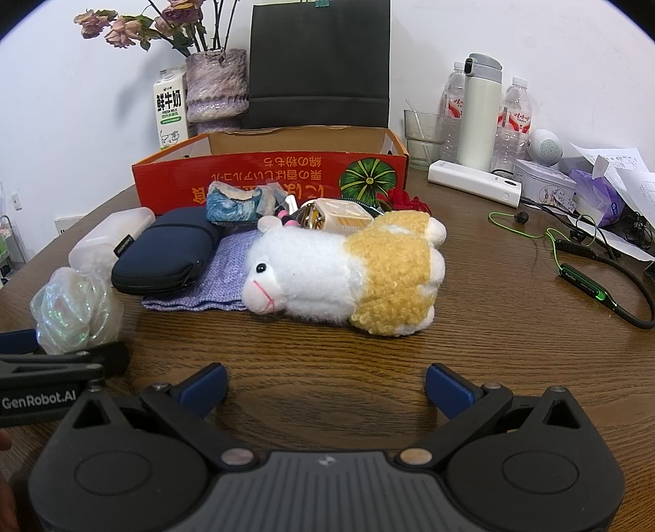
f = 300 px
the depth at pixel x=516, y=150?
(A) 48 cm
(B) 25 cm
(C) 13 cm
(A)
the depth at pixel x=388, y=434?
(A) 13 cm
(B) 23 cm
(A)
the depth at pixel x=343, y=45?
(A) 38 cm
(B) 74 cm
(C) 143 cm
(A)
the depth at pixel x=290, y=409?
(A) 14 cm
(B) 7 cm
(A)
